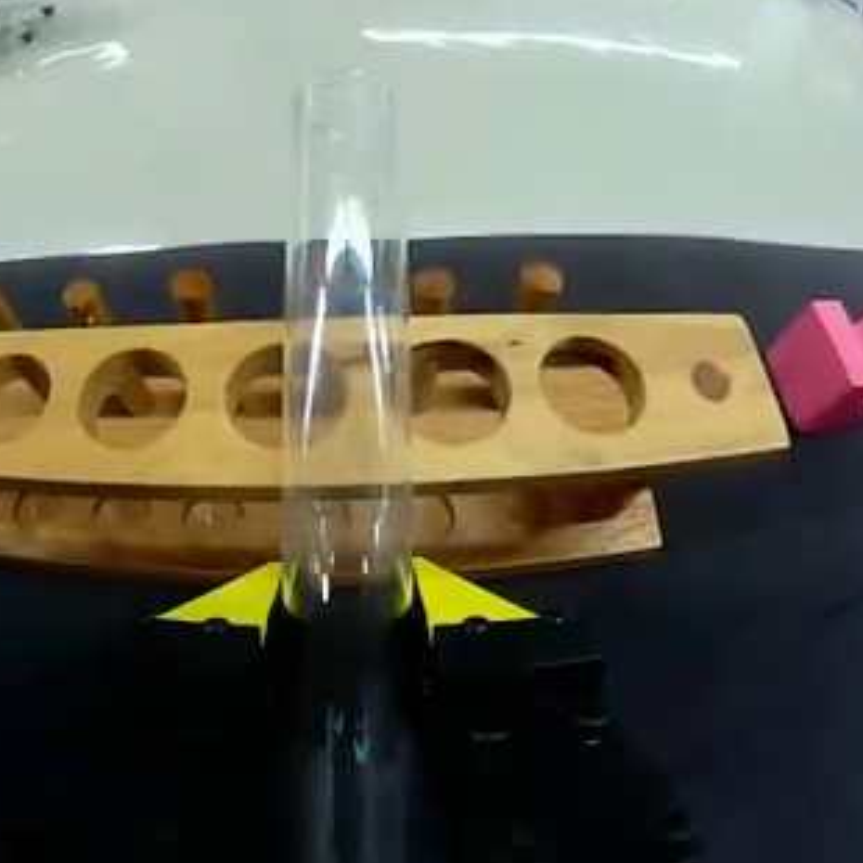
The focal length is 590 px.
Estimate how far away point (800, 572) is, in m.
0.159
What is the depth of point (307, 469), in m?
0.097
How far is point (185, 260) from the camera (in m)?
0.231
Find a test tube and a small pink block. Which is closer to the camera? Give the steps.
Test tube: pixel (349, 471), depth ≈ 9.7 cm
Small pink block: pixel (842, 371), depth ≈ 16.8 cm
Compare the depths: 9.7 < 16.8
Answer: test tube
